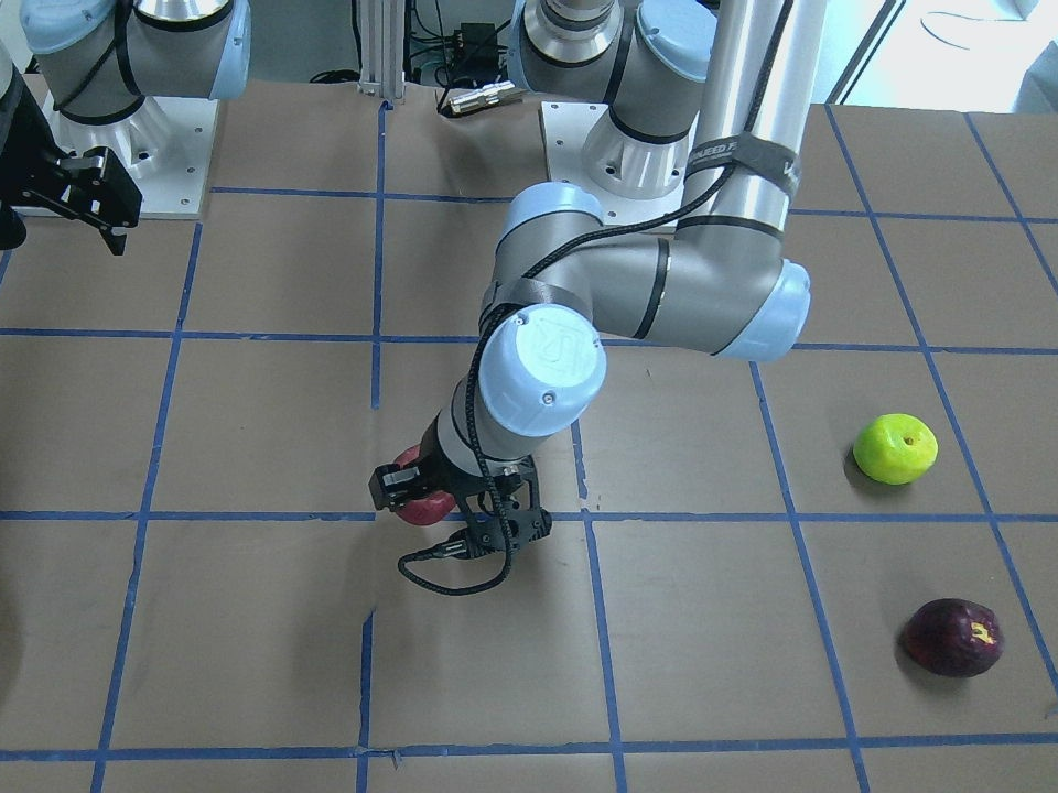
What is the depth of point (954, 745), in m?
0.764
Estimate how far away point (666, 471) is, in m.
0.899
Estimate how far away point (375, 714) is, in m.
0.751
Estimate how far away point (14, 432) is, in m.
0.881
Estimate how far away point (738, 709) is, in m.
0.769
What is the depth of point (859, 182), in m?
1.155
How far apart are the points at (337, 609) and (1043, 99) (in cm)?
296.7
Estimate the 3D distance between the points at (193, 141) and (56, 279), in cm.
28.2
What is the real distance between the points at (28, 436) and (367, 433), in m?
0.387
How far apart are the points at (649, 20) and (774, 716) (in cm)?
80.0
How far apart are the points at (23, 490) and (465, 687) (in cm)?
52.7
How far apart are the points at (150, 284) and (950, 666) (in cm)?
99.8
